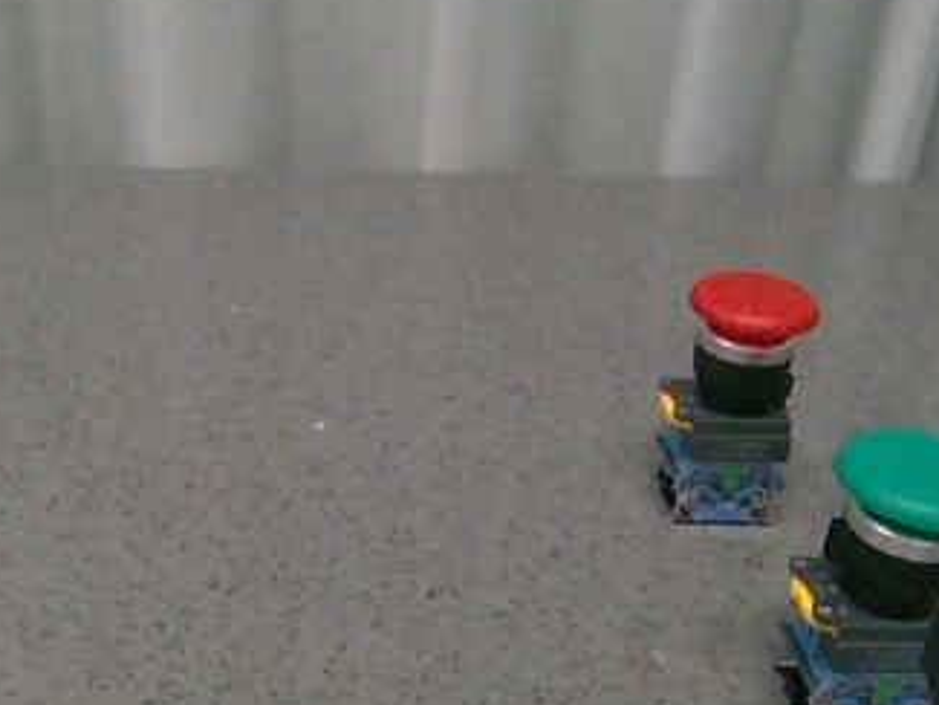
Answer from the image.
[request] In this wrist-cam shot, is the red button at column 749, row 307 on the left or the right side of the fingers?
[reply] Right, I think.
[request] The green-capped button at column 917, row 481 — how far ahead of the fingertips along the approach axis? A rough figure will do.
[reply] About 14 centimetres along the axis.
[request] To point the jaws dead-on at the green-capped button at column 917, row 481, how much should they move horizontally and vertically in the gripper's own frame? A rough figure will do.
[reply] Move 13 centimetres right and 8 centimetres down.
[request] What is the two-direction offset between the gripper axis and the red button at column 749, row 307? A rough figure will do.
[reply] It's 12 centimetres right and 8 centimetres down in the gripper's frame.
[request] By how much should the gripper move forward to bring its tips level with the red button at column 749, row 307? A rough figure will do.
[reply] Approx. 23 centimetres.
